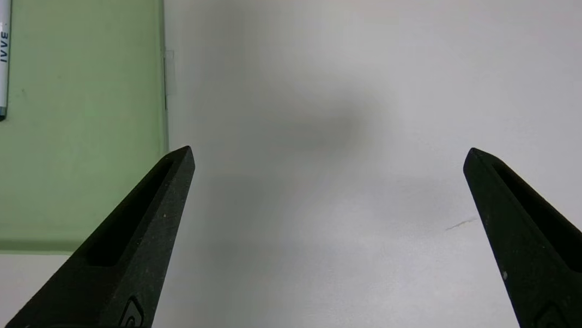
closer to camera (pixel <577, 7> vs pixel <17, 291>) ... pixel <577, 7>
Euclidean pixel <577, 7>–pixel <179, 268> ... 31 cm
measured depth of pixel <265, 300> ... 25 cm
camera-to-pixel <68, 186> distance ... 26 cm
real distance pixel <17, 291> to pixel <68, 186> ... 9 cm
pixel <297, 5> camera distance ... 24 cm
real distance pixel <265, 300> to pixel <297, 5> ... 20 cm
